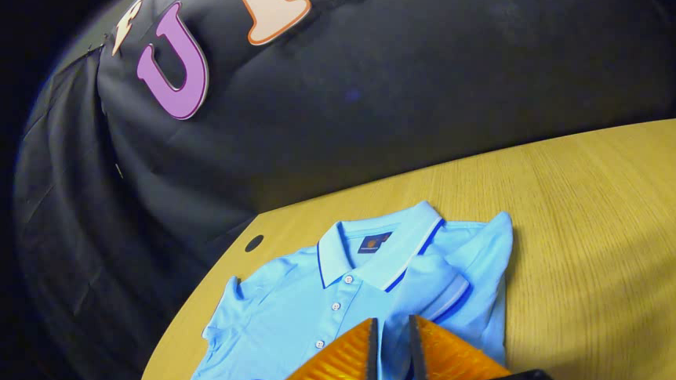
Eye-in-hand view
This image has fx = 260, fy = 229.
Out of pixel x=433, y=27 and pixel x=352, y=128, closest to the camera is pixel x=433, y=27.
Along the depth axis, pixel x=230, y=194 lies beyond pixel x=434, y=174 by 22.9 cm.
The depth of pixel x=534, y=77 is 22.4 cm.
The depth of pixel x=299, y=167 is 48.3 cm.
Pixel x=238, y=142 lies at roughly 48.7 cm from the camera.
